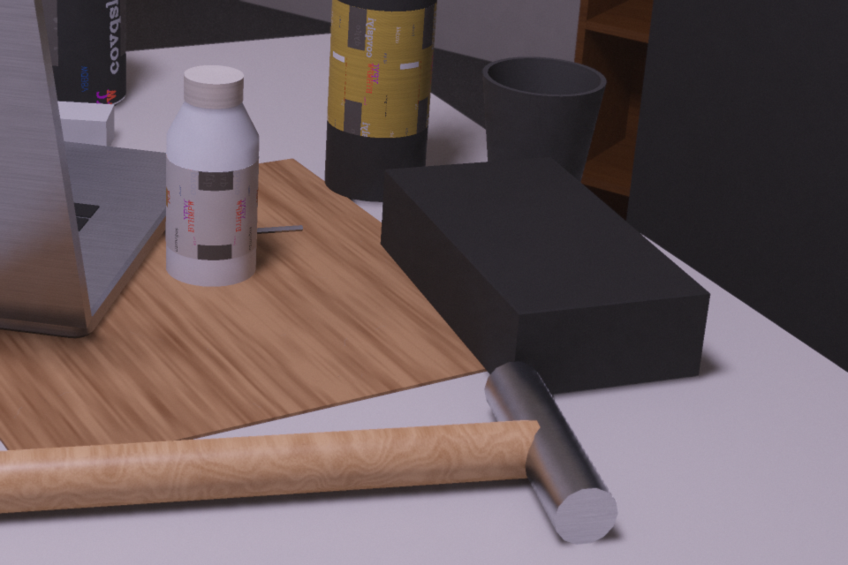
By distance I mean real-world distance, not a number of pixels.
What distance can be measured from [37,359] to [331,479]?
180 mm

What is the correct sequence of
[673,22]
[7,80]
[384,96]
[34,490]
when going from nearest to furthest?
[34,490] < [7,80] < [384,96] < [673,22]

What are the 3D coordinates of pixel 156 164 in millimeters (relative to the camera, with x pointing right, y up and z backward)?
(-156, 69, -1026)

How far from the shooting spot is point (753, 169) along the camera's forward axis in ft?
4.558

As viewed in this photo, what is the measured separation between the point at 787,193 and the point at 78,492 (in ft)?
2.605

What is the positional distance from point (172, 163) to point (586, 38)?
1.453 m

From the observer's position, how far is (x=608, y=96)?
2.395 m

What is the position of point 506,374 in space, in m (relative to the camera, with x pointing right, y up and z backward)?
(0.037, -0.042, -0.791)

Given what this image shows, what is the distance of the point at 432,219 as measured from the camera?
2.926 ft

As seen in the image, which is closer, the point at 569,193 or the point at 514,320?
the point at 514,320

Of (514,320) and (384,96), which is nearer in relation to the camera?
(514,320)

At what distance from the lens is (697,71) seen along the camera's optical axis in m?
1.436

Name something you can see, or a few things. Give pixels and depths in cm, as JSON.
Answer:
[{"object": "cup", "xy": [541, 114], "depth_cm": 98.6}, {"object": "box", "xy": [542, 274], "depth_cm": 83.9}]

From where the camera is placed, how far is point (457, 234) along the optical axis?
0.876 metres

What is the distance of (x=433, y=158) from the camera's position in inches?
43.45

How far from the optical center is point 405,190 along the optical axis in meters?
0.926

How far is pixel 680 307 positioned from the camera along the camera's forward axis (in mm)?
830
